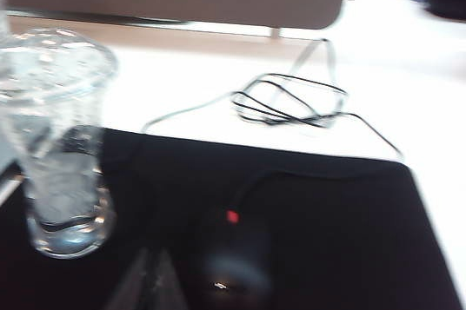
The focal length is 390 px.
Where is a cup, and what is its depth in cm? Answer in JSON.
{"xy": [42, 84], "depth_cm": 22.0}
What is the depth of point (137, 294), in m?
0.081
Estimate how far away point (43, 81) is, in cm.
22.2
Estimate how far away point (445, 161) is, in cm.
39.8
